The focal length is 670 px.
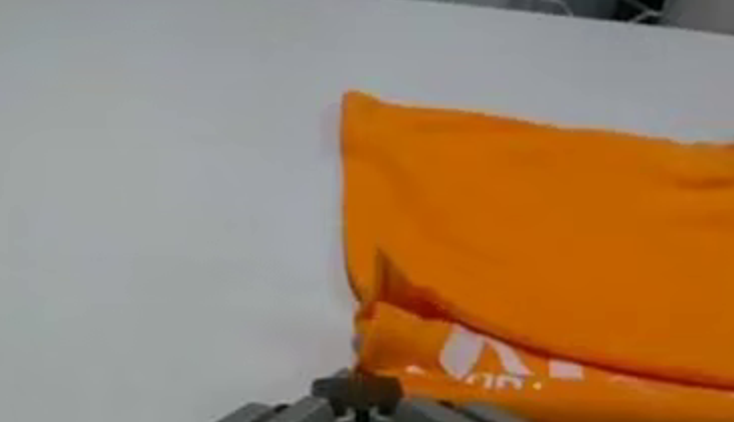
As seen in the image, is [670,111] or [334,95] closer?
[334,95]

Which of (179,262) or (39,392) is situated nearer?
(39,392)

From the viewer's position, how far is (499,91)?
53.4 centimetres

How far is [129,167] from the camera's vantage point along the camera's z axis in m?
0.377

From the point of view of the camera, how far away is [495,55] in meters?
0.589

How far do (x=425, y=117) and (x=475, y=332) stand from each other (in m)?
0.195

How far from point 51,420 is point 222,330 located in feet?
0.265

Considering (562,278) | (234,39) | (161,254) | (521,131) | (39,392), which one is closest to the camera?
(39,392)

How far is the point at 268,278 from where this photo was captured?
32.7 centimetres

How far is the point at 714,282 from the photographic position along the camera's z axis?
38.6 centimetres

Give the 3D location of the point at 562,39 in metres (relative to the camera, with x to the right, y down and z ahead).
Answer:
(0.182, -0.161, 0.643)

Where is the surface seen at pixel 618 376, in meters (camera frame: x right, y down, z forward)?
(0.114, 0.076, 0.309)

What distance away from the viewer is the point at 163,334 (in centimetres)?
28.8

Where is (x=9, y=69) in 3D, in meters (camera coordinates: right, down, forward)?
(-0.245, -0.097, 0.438)

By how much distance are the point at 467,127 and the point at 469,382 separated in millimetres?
229

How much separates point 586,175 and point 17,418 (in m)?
0.362

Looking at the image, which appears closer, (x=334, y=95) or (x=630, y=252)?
(x=630, y=252)

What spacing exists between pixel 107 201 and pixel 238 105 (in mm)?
132

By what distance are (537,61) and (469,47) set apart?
6.0 centimetres

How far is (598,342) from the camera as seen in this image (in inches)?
12.82

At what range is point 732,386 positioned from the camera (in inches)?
12.52

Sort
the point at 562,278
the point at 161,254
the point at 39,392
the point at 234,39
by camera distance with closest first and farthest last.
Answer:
1. the point at 39,392
2. the point at 161,254
3. the point at 562,278
4. the point at 234,39

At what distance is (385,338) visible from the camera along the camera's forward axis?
29.2cm
